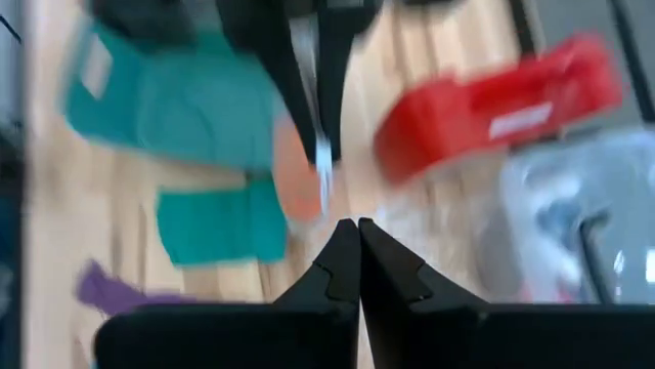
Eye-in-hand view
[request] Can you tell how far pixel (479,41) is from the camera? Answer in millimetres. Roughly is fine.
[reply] approx. 515 millimeters
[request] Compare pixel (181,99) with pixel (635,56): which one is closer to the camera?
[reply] pixel (181,99)
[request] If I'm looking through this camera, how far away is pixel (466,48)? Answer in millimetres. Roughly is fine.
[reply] approx. 511 millimeters
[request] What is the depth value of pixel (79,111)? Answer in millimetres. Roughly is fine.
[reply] approx. 343 millimeters
